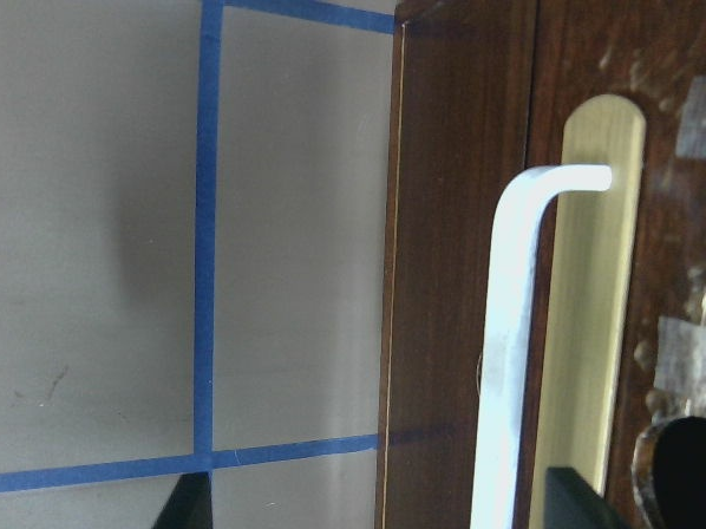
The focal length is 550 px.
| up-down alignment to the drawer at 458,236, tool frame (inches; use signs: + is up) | 2.7 |
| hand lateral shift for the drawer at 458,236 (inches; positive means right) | 1.7 |
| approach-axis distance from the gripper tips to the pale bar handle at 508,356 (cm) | 0.6 |
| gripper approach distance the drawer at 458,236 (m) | 0.096 |
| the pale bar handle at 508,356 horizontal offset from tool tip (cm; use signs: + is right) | 4.0 |
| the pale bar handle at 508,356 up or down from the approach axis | up |
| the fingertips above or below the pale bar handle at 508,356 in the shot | below |
